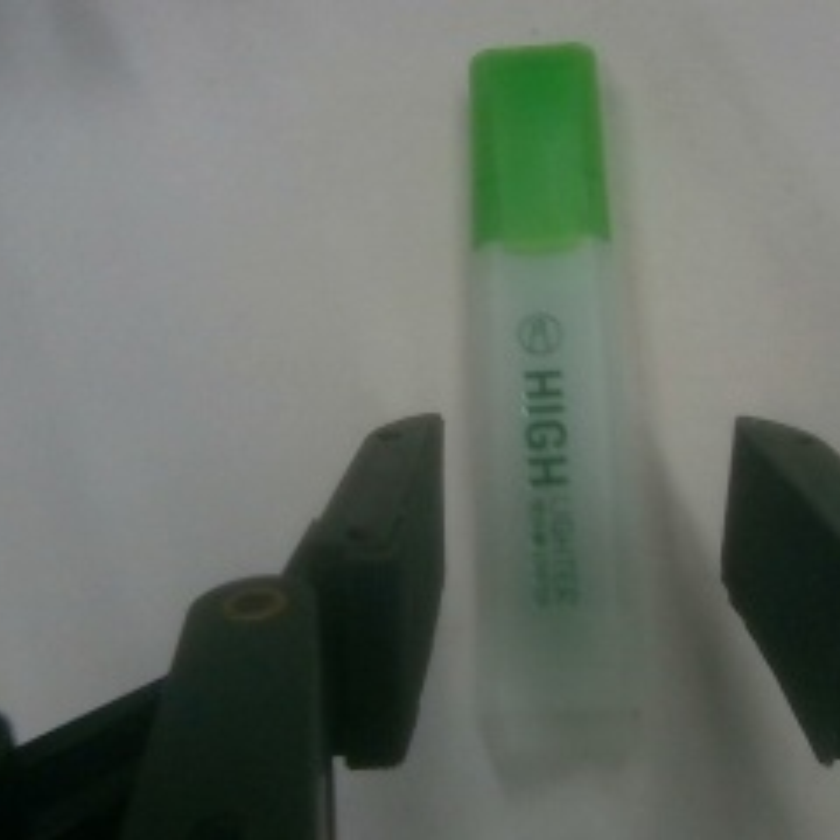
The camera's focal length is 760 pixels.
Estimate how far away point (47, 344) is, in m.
0.152
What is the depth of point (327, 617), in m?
0.068
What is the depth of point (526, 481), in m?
0.134
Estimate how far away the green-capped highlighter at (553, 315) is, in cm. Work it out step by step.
Physical span ≈ 12.8 cm
Endpoints: (550, 47), (560, 757)
Apparent span = sqrt((560 - 550)^2 + (757 - 47)^2) = 710 px
Distance from the camera = focal length * physical span / apparent span = 760 * 12.8 / 710 = 13.7 cm
